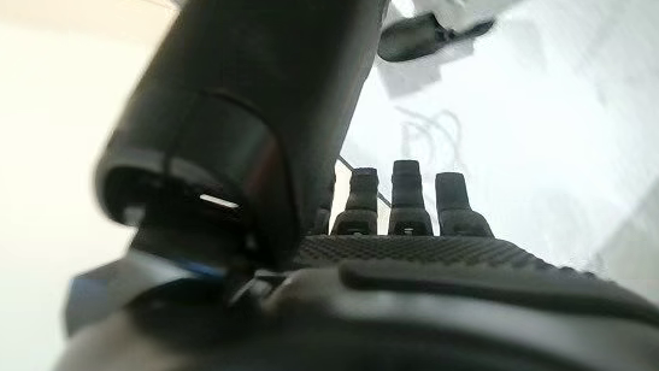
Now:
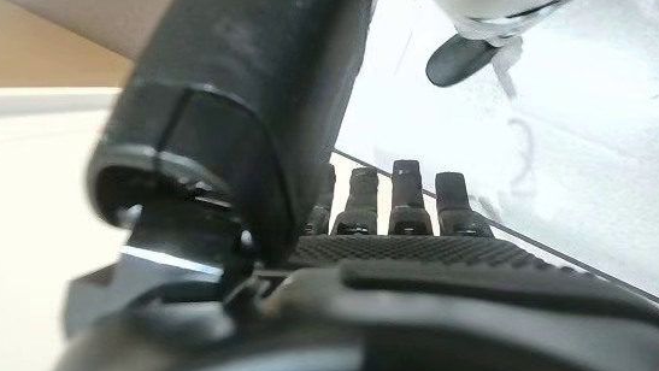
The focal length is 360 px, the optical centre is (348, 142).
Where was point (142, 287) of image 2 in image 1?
moved
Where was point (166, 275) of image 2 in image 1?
moved
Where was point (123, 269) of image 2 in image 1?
on the gripper
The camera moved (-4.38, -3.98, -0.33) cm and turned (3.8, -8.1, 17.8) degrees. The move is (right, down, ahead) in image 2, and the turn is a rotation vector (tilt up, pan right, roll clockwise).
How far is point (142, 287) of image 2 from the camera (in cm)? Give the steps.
Same point in image 1: it moved, so can't triangulate
Depth ≈ 5.2 cm
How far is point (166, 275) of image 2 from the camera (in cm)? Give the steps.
Same point in image 1: it moved, so can't triangulate
Depth ≈ 5.2 cm
